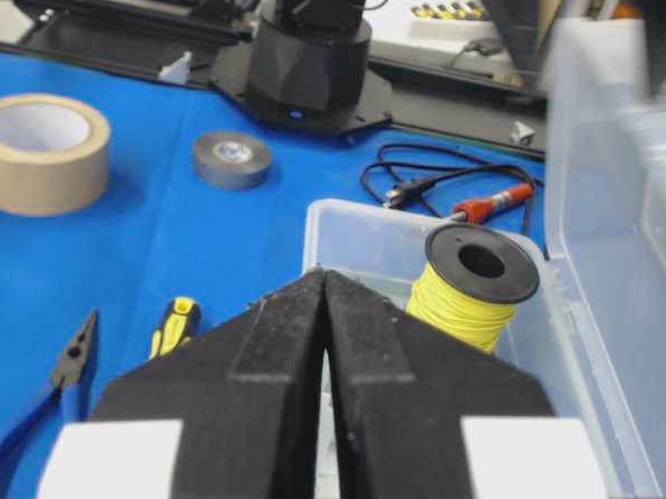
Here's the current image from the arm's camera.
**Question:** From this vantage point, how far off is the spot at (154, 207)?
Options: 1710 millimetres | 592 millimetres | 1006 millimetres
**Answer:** 592 millimetres

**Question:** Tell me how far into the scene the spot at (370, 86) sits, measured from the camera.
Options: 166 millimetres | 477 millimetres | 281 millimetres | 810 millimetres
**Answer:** 810 millimetres

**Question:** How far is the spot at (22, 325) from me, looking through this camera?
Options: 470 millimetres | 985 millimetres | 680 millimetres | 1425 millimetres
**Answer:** 470 millimetres

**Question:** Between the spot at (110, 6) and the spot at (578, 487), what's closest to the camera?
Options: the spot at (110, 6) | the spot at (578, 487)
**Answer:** the spot at (578, 487)

